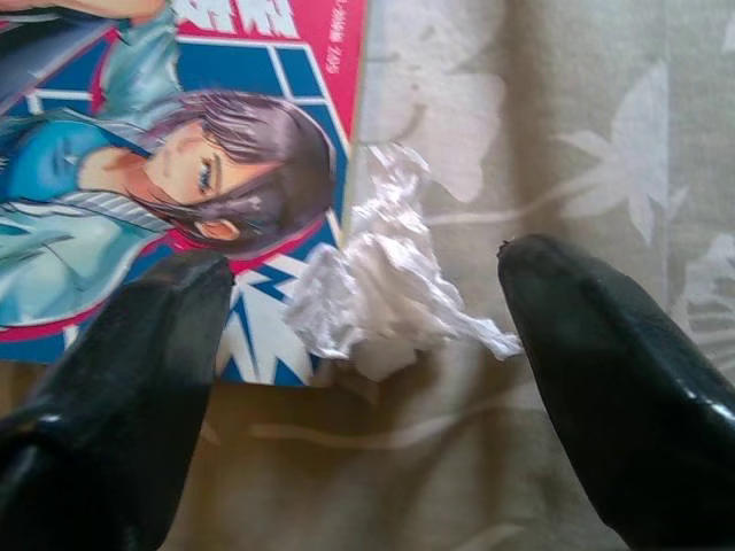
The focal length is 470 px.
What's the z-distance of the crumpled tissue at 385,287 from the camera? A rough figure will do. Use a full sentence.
Relative to the camera, the crumpled tissue at 385,287 sits at a depth of 4 inches.
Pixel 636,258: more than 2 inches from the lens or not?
Yes.
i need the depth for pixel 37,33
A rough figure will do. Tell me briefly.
The depth at pixel 37,33 is 5 inches.
